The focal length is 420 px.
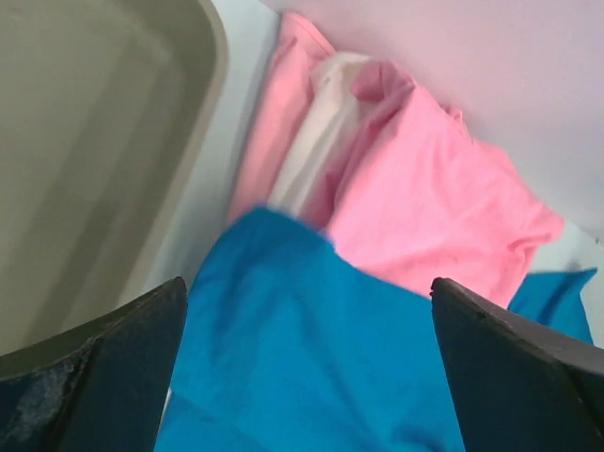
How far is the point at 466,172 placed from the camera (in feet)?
1.045

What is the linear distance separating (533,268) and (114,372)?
1.663ft

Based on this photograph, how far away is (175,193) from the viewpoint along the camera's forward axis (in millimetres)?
240

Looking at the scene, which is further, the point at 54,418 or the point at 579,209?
the point at 579,209

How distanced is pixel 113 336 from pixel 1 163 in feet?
0.710

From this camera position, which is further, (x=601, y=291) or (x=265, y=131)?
(x=601, y=291)

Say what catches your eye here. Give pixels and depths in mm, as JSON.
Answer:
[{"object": "pink shirt", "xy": [426, 209], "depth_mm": 307}]

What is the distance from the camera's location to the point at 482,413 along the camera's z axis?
0.104m

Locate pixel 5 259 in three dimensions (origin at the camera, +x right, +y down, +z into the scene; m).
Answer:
(-0.173, 0.019, 0.246)

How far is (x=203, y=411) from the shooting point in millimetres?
285

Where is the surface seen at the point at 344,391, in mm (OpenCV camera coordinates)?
(33, 128, 319)

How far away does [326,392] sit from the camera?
1.035 ft

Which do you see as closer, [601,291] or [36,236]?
[36,236]

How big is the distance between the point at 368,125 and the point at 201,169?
0.414 ft

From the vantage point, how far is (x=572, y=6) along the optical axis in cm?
29.3

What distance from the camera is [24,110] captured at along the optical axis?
10.29 inches

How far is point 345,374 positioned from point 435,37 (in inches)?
11.19

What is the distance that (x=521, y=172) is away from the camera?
1.598 ft
